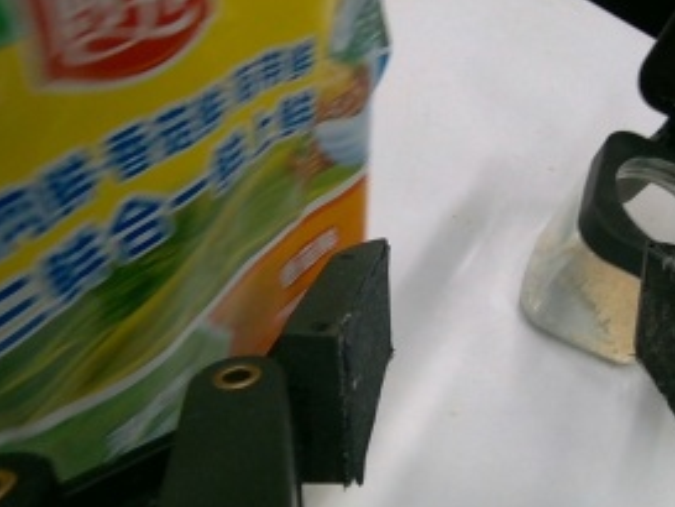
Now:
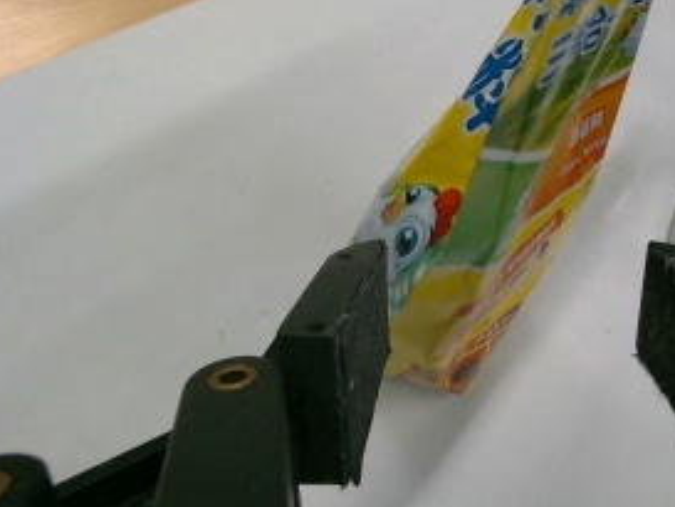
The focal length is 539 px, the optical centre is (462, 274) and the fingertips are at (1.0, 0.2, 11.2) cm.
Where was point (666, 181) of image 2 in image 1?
[519, 227]
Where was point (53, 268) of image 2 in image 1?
out of view
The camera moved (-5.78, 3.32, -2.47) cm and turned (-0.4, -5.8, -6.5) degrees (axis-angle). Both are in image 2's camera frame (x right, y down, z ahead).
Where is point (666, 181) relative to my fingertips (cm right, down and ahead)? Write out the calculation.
Same point in image 1: (519, 227)
Lens distortion: small
With the camera's turn undone = (519, 227) rotated by (0.4, 5.8, 6.5) degrees = (580, 232)
Disparity in x = 580 - 666 = -86 px
Pixels from centre = 580 - 462 = 118 px
Depth = (focal length * move right - pixels from centre * move ahead) / disparity = (539 * (-5.78) - 118 * (-2.47)) / (-86) = (-3115.42 - (-291.46)) / (-86) = -2823.96 / (-86) = 32.8 cm
Right of the camera = (x - centre x) * depth / focal length = (666 - 462) * 32.8 / 539 = 12.4 cm
Down from the camera = (y - centre y) * depth / focal length = (181 - 274) * 32.8 / 539 = -5.7 cm
Offset = (right, down, depth) - fingertips = (12.4, -5.7, 32.8) - (1.0, 0.2, 11.2) = (11.4, -5.9, 21.6) cm
If I closed now, would that point be between the fingertips? no
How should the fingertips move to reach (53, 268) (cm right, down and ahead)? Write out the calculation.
Same point in image 1: out of view, so can't triangulate
Estimated depth: about 20.3 cm
Right of the camera: about -15.6 cm
Down from the camera: about -0.3 cm
Offset = (right, down, depth) - fingertips = (-15.6, -0.3, 20.3) - (1.0, 0.2, 11.2) = (-16.6, -0.5, 9.1) cm
If I closed now, would that point be between the fingertips? no
